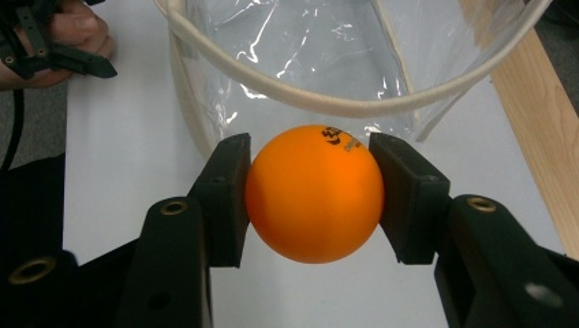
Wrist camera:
### So how far is the bag at (x=362, y=66) from the orange ball at (x=314, y=186), in inches? Leave out the unit.
12.1

### For my lab report, what is the width of the orange ball at (x=314, y=186), in inches? Leave out the unit.
1.6

